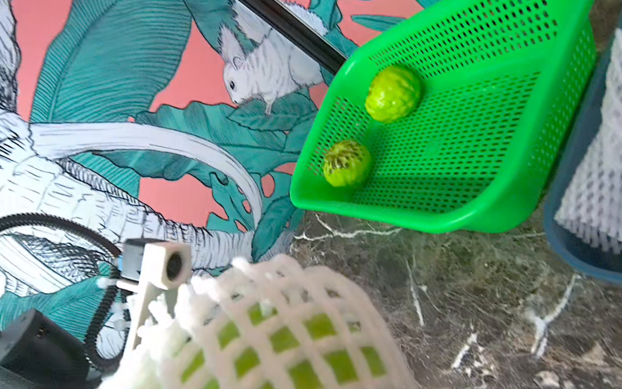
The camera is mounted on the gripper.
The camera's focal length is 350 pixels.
What's the camera's distance to the spot at (151, 13) (inches)?
24.3 in

The spot at (550, 100) is how far from the camera (inches)?
11.8 in

Along the viewing direction, how far away is the spot at (413, 135) (inches)?
21.6 in

